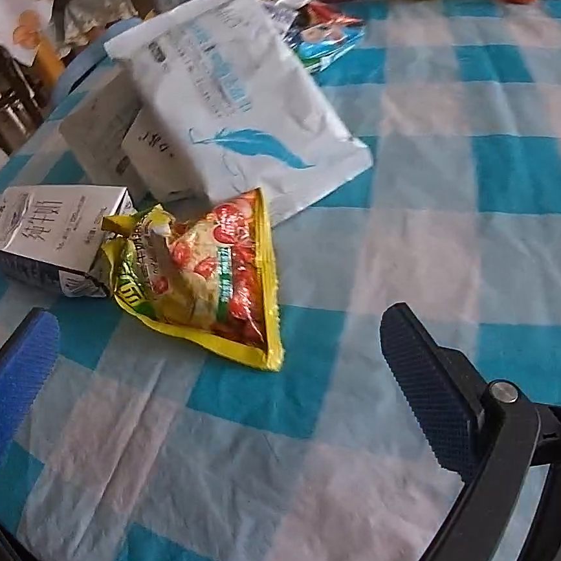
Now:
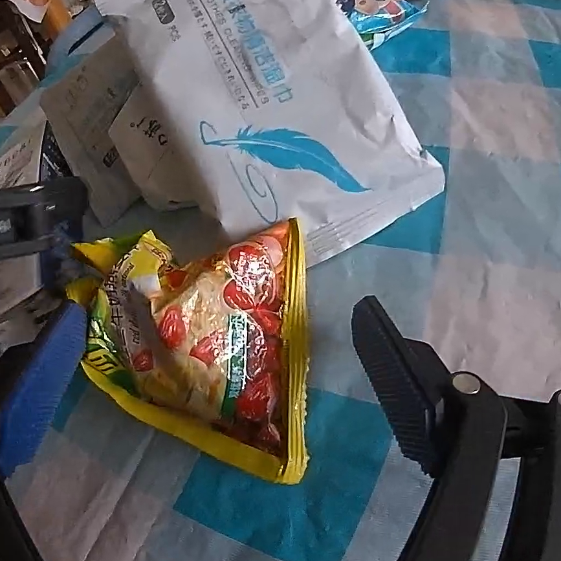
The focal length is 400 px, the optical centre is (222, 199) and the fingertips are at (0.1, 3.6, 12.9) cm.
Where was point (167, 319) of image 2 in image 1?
[177, 248]
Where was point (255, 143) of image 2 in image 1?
[228, 140]
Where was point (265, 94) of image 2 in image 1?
[233, 106]
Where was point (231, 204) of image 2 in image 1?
[214, 182]
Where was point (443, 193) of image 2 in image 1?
[372, 167]
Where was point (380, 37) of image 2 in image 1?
[326, 60]
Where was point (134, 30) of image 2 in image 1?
[137, 68]
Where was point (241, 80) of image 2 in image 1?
[215, 99]
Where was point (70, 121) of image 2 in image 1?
[87, 142]
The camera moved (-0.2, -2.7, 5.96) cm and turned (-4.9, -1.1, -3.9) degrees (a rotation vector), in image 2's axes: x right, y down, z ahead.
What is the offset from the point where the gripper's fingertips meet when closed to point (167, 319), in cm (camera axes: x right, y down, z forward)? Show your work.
In image 1: (177, 248)
Lens distortion: small
With the camera's turn undone = (177, 248) rotated by (4.9, 1.1, 3.9) degrees = (183, 211)
Shift in y = 211 - 319 = -108 px
Pixels from centre = 211 - 199 = 12 px
Depth = (focal length * move down - pixels from centre * move ahead) / shift = (400 * (-2.7) - 12 * 5.96) / (-108) = (-1080 - 71.52) / (-108) = -1151.52 / (-108) = 10.7 cm
Right of the camera = (x - centre x) * depth / focal length = (167 - 222) * 10.7 / 400 = -1.5 cm
Down from the camera = (y - centre y) * depth / focal length = (319 - 199) * 10.7 / 400 = 3.2 cm
From the fingertips = (right, down, depth) - fingertips = (-1.5, 3.2, 10.7) - (0.1, 3.6, 12.9) = (-1.6, -0.4, -2.2) cm
If I closed now, would that point be between the fingertips? yes
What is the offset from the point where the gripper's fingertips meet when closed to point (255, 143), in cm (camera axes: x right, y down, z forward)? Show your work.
In image 1: (228, 140)
Lens distortion: small
With the camera's turn undone = (228, 140) rotated by (4.9, 1.1, 3.9) degrees = (241, 105)
Shift in y = 105 - 143 = -38 px
Pixels from centre = 105 - 199 = -94 px
Depth = (focal length * move down - pixels from centre * move ahead) / shift = (400 * (-2.7) - (-94) * 5.96) / (-38) = (-1080 - (-560.24)) / (-38) = -519.76 / (-38) = 13.7 cm
Right of the camera = (x - centre x) * depth / focal length = (255 - 222) * 13.7 / 400 = 1.1 cm
Down from the camera = (y - centre y) * depth / focal length = (143 - 199) * 13.7 / 400 = -1.9 cm
From the fingertips = (right, down, depth) - fingertips = (1.1, -1.9, 13.7) - (0.1, 3.6, 12.9) = (1.0, -5.5, 0.8) cm
If I closed now, would that point be between the fingertips? no
